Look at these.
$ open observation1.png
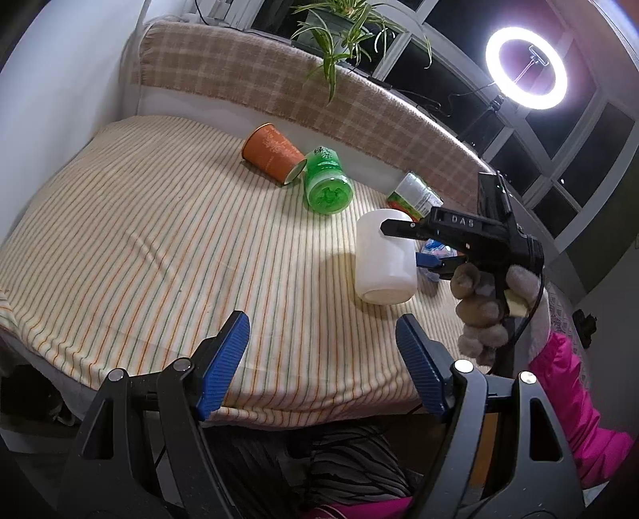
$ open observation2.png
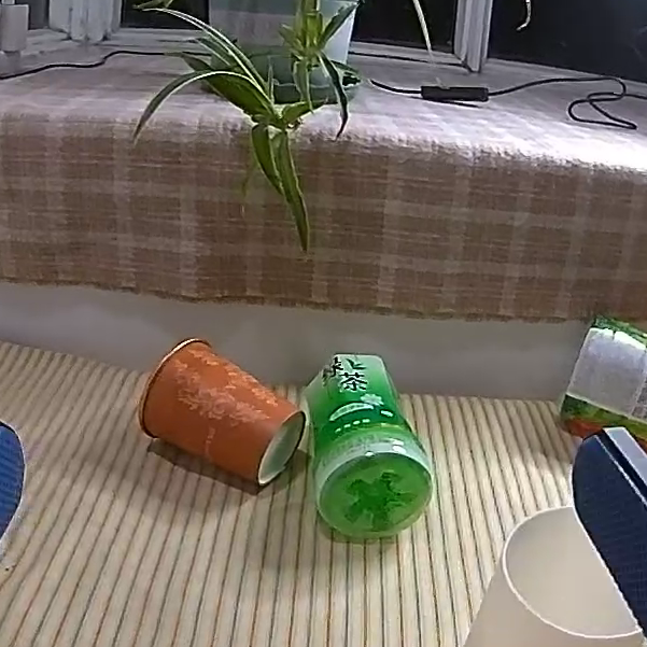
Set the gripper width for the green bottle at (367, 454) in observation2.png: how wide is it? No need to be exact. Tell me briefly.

roughly 6 centimetres

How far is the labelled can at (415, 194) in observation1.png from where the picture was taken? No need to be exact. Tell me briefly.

Approximately 45 centimetres.

